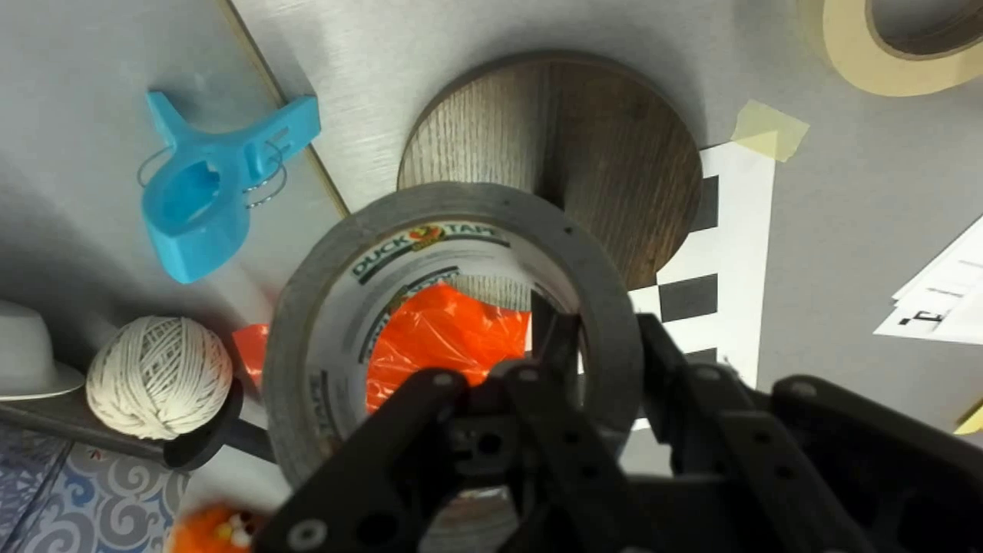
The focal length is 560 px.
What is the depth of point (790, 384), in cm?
12.0
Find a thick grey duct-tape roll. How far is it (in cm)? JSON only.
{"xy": [445, 229], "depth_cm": 16.9}
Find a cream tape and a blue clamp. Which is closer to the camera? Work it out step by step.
Cream tape: pixel (769, 131), depth ≈ 31.3 cm
Blue clamp: pixel (220, 166), depth ≈ 23.6 cm
Depths: 23.6 < 31.3
Closer to the camera: blue clamp
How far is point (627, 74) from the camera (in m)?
0.276
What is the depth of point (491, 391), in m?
0.120
